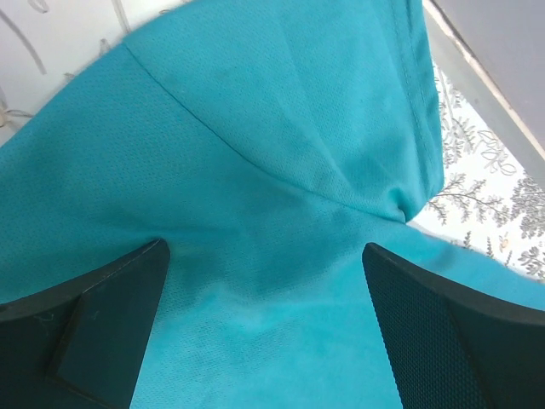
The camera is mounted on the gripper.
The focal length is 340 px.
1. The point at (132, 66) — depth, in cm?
12.4 cm
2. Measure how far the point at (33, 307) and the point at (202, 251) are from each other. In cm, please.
8.3 cm
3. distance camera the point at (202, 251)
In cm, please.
15.3 cm
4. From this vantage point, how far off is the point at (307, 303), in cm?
18.3 cm
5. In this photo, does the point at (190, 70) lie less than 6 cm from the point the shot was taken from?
nope
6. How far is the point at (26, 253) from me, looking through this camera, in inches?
4.9 in
